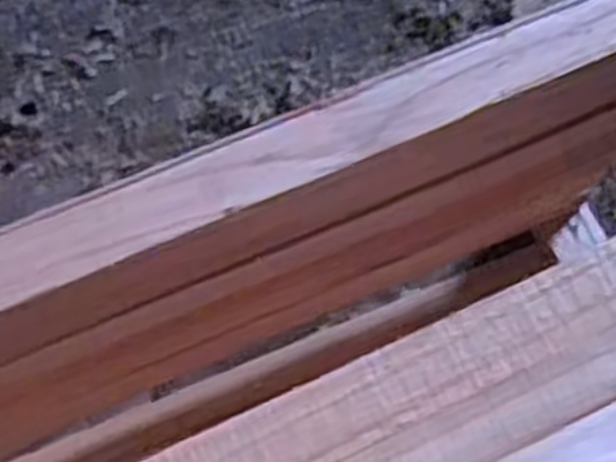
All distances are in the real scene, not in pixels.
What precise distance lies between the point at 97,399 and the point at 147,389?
35mm

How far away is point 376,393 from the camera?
1.381 feet

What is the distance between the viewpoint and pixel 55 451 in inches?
29.58

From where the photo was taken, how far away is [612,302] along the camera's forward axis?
17.01 inches

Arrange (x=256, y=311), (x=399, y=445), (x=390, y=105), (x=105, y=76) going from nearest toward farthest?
(x=399, y=445)
(x=390, y=105)
(x=256, y=311)
(x=105, y=76)

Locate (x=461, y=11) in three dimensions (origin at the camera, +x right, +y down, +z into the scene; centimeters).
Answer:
(12.7, -18.0, 87.7)

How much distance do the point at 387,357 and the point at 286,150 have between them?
10.3 centimetres

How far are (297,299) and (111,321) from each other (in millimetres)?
131

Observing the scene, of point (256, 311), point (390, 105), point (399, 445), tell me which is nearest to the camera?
point (399, 445)

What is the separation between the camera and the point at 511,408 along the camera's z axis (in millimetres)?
417

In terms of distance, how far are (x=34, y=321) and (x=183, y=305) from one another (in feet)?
0.328

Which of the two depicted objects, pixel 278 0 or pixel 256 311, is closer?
pixel 256 311

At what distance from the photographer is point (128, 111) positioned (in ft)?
2.778

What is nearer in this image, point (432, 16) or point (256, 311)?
point (256, 311)

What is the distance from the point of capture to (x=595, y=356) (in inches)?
16.68

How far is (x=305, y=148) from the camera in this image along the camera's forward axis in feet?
1.536

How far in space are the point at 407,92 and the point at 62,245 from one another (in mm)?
163

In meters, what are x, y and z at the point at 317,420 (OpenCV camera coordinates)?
(0.004, 0.075, 0.418)

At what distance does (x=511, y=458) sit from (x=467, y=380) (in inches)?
1.38

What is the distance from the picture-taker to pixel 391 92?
0.475 meters

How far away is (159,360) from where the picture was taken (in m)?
0.766

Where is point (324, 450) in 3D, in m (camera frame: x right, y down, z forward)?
(0.006, 0.086, 0.414)

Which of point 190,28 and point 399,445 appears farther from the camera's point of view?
point 190,28
